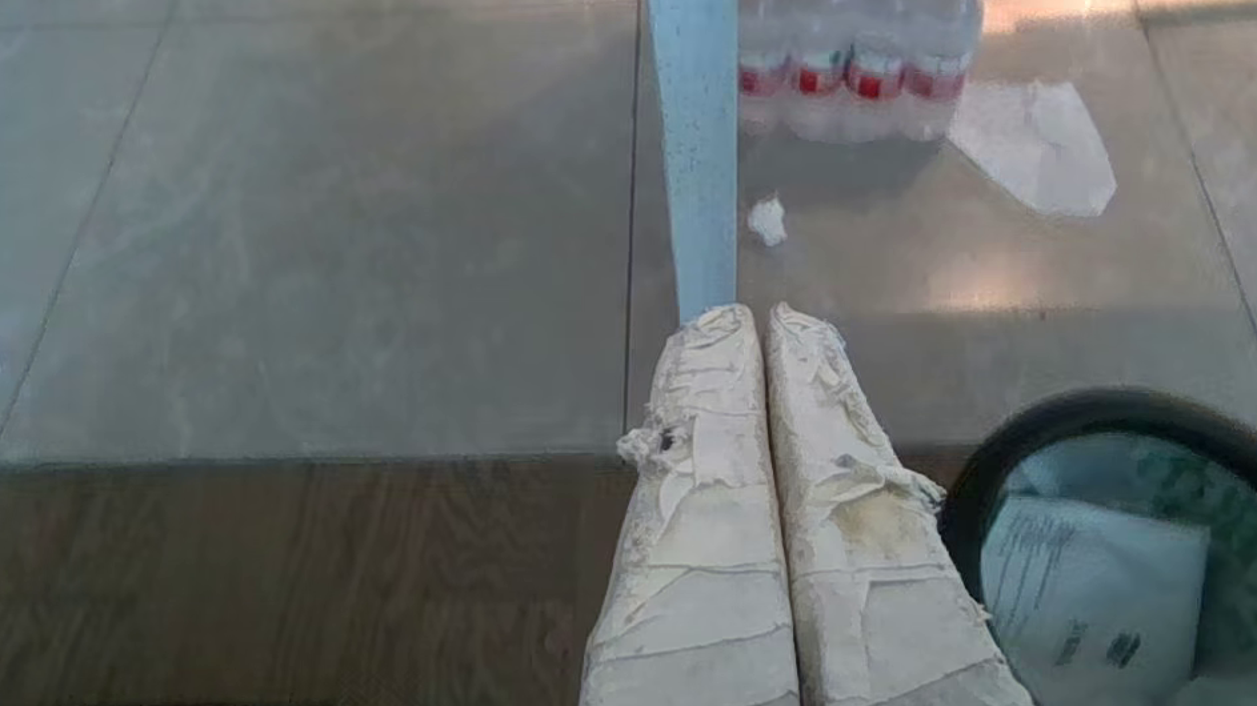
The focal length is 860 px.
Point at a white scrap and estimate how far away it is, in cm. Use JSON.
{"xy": [1027, 132], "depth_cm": 97.7}
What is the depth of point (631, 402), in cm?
81.6
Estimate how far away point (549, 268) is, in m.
0.900
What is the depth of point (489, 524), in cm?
77.2
